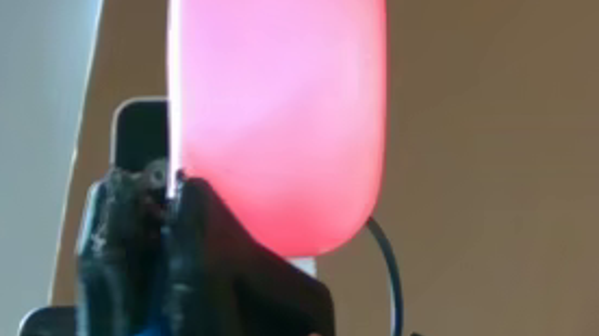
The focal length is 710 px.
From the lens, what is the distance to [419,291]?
84.3 centimetres

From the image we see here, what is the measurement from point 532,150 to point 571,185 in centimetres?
6.2

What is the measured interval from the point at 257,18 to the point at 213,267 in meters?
0.041

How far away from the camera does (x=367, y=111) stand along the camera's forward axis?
0.115 m

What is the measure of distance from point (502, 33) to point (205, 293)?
0.803m

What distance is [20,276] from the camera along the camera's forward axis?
2.128 metres

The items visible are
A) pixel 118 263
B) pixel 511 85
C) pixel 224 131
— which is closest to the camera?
pixel 118 263

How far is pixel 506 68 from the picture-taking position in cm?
83.3

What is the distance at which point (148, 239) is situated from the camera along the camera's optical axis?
92 mm

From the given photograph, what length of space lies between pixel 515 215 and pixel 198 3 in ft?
2.536

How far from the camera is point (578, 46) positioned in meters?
0.826

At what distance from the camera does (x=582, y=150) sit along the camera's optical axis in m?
0.824

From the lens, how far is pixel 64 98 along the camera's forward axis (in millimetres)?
2128

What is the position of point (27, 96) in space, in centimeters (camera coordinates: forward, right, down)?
(213.4, -80.6, -21.0)

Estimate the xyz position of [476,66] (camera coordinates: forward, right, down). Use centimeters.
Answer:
(83.6, 21.1, -12.0)

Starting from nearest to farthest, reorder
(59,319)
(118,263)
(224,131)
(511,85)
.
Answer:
(118,263) → (224,131) → (59,319) → (511,85)

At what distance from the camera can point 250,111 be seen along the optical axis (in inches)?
4.37

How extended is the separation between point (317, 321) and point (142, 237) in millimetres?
57

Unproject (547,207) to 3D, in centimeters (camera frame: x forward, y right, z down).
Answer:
(82.8, 29.7, 4.7)

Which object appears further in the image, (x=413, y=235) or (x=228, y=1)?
(x=413, y=235)

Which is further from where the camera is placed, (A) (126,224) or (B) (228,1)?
(B) (228,1)

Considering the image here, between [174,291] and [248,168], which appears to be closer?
[174,291]

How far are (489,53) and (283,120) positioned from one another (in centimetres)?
76.9
